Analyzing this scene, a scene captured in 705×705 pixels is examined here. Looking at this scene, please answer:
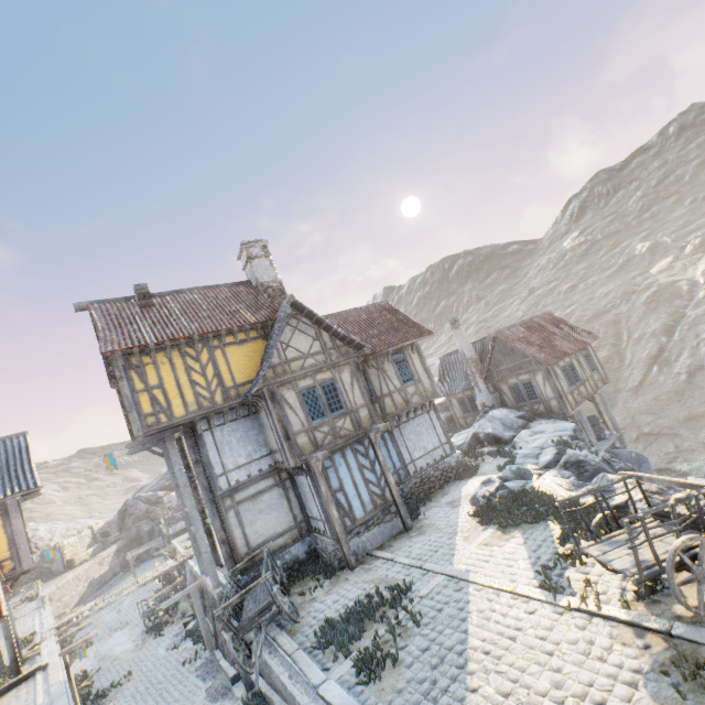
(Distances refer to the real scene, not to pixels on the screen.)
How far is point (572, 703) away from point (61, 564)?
5143cm

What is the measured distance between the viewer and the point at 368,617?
898 cm

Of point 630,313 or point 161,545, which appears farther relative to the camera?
point 630,313

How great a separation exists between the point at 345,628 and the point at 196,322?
38.3ft

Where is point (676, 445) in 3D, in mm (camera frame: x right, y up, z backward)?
(27480, -7885, -29859)

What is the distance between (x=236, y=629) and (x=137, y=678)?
1322cm

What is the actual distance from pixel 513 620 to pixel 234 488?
32.8ft

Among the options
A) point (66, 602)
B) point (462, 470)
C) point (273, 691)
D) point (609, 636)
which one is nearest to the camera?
point (609, 636)

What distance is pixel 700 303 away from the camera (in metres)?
41.8

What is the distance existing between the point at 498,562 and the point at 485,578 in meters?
0.78

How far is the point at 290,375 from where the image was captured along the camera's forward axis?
44.2 ft

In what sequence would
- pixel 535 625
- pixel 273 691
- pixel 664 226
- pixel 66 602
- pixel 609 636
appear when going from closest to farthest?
1. pixel 609 636
2. pixel 535 625
3. pixel 273 691
4. pixel 66 602
5. pixel 664 226

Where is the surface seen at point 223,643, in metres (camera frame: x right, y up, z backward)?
(-5.26, -11.83, -14.31)

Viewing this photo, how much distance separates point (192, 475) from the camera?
50.8ft

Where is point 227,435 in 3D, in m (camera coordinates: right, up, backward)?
(-4.95, -3.29, -13.95)

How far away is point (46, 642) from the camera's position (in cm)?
1698

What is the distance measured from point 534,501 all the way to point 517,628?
4930 millimetres

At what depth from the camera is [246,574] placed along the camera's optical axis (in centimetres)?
1272

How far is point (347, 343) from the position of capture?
14977mm

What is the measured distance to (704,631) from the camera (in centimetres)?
538

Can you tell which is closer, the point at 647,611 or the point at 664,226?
the point at 647,611

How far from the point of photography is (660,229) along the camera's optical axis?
224ft

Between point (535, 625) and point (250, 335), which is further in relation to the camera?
point (250, 335)
